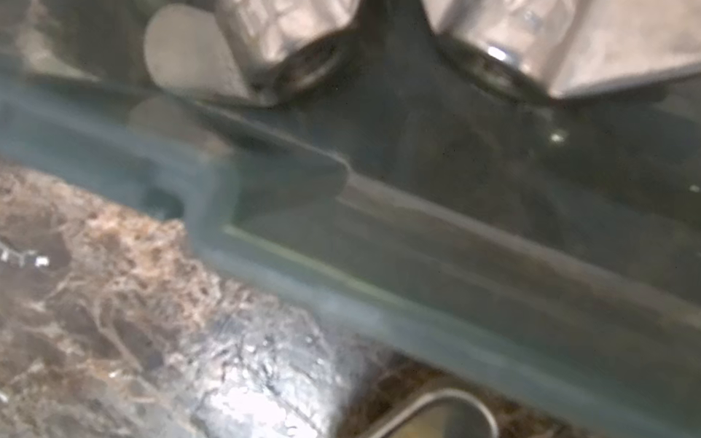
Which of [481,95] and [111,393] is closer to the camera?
[481,95]

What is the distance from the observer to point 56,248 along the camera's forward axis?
0.365ft

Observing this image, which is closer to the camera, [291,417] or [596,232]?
[596,232]

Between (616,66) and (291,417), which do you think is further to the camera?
(291,417)

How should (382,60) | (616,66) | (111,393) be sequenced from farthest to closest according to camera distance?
(111,393), (382,60), (616,66)

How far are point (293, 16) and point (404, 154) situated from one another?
0.030 meters

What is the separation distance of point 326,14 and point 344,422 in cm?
7.3

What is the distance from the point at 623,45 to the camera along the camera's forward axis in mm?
65

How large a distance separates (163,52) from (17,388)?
82 mm

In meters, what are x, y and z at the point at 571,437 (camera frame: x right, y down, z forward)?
(0.042, 0.038, 0.091)

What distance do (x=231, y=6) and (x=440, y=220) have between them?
0.048 m

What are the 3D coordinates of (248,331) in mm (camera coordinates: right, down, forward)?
(-21, 22, 104)

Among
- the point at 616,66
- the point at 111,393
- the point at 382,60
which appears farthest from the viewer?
the point at 111,393

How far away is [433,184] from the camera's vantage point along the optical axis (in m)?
0.089

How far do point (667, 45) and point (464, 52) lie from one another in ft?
0.091

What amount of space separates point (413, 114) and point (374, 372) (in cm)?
4.8

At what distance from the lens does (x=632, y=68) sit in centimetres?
6.6

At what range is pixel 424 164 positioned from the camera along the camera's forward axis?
0.292ft

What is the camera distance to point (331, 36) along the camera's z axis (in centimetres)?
7.6

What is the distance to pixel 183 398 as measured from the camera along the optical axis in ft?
0.357

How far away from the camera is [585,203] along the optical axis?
84mm

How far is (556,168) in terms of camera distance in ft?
0.276

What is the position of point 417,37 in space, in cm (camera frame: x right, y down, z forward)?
(1.2, -3.0, 8.7)
